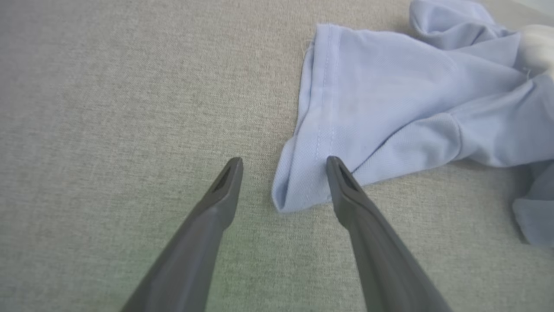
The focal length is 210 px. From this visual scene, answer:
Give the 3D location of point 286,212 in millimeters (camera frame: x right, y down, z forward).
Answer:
(6, 36, 117)

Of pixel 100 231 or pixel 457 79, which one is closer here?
pixel 100 231

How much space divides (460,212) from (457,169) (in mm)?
30

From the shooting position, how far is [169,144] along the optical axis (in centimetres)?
12.5

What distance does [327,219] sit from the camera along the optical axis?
122mm

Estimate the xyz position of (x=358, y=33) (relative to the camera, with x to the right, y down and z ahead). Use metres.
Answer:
(0.058, -0.080, 0.147)

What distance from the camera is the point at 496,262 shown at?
127 millimetres

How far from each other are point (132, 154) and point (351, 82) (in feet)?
0.47

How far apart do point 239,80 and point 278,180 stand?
0.250 feet

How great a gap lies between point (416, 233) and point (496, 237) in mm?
62

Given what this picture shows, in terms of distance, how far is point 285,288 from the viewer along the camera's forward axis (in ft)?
0.36

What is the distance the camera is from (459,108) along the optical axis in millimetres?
132

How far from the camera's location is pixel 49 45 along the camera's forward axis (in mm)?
142

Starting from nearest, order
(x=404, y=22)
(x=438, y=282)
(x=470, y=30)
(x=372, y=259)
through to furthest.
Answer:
(x=372, y=259) → (x=438, y=282) → (x=470, y=30) → (x=404, y=22)

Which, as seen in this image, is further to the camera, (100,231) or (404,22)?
(404,22)

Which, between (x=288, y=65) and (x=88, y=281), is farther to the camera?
(x=288, y=65)

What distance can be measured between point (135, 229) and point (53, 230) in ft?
0.14

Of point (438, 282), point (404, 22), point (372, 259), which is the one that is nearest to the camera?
point (372, 259)

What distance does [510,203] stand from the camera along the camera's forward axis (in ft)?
0.46

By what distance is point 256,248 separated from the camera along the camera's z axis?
113mm

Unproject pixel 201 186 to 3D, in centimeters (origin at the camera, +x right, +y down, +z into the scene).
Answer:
(-4.2, 2.2, 11.9)

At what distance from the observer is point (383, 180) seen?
0.430 ft

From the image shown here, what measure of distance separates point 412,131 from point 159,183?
0.494 feet
